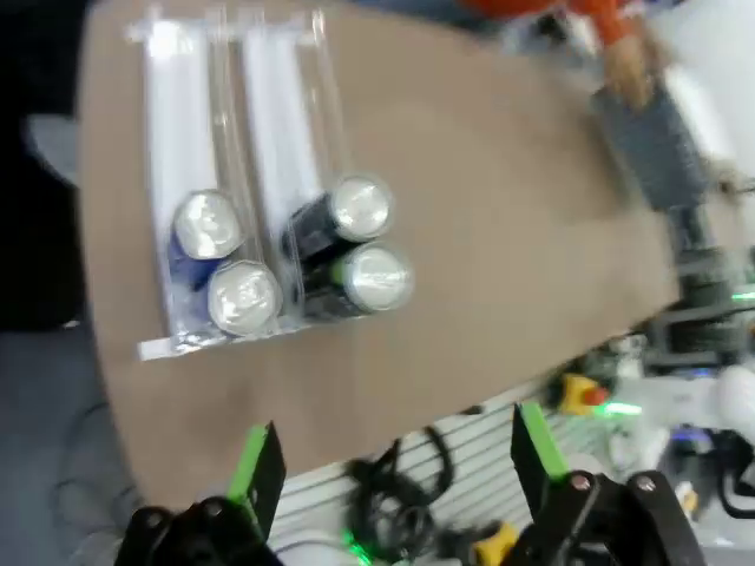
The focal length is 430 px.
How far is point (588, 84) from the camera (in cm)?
87.0
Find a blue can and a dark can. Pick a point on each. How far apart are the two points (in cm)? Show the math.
Blue can: at (205, 230), depth: about 27.0 cm
Dark can: at (368, 282), depth: about 32.5 cm
Offset in the image plane: about 11.3 cm
Depth offset = 32.5 - 27.0 = 5.5 cm
Distance = sqrt(offset in the image plane^2 + depth offset^2) = sqrt(11.3^2 + 5.5^2) = 12.6 cm
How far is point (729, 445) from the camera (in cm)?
241.1
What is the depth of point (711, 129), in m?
2.100
